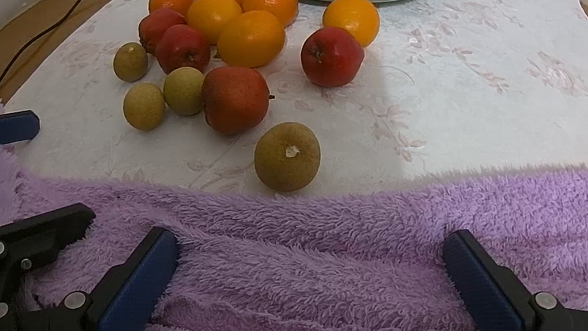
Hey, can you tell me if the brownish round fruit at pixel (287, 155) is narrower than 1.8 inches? yes
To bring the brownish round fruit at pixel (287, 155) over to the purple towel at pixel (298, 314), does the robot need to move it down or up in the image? down
